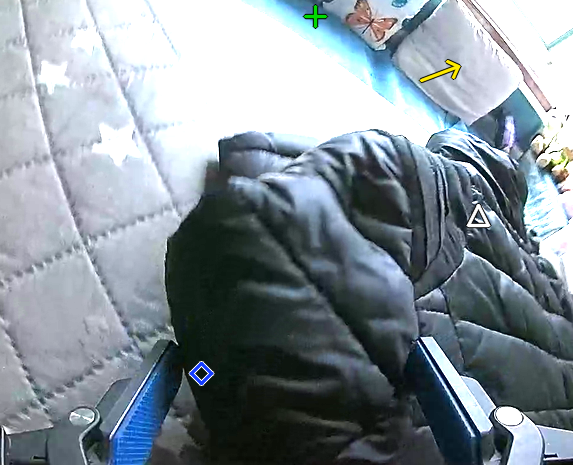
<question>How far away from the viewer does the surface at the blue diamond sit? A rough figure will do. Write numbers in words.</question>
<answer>One hundred thirteen millimetres</answer>
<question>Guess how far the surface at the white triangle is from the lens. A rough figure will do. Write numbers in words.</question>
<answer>Two hundred twenty-four millimetres</answer>
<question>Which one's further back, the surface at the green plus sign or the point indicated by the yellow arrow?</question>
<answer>The point indicated by the yellow arrow</answer>
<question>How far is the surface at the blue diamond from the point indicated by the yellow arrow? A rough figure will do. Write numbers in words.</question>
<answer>One thousand eight hundred ninety-four millimetres</answer>
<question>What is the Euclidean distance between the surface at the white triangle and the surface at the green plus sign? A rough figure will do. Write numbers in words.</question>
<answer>One thousand three hundred seventy-three millimetres</answer>
